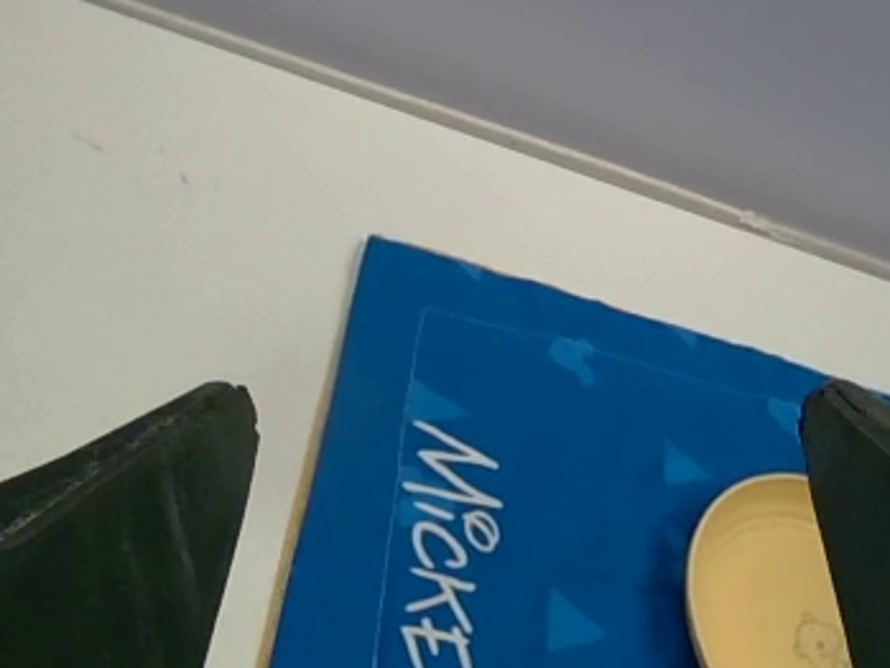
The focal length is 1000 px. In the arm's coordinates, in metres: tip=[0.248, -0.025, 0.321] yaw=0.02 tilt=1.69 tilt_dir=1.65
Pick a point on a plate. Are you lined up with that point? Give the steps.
Plate: at (761, 610)
Where the gripper would land, going straight down: below the picture
Error right in the picture ≈ 0.249 m
Error up in the picture ≈ 0.174 m
Picture right, in the arm's axes = (cos(yaw), sin(yaw)) = (cos(0.02), sin(0.02)) = (1.000, 0.020)
Picture up, in the arm's axes = (-sin(yaw), cos(yaw)) = (-0.020, 1.000)
Move = error right × picture right + error up × picture up = 0.249 × (1.000, 0.020) + 0.174 × (-0.020, 1.000) = (0.246, 0.179) m
Goal = tip + move = (0.248, -0.025) + (0.246, 0.179) = (0.494, 0.154) m
Length of the move = √(0.246² + 0.179²) = 0.304 m
Lined up (within 0.02 m)? 0.304 ≥ 0.02, so no
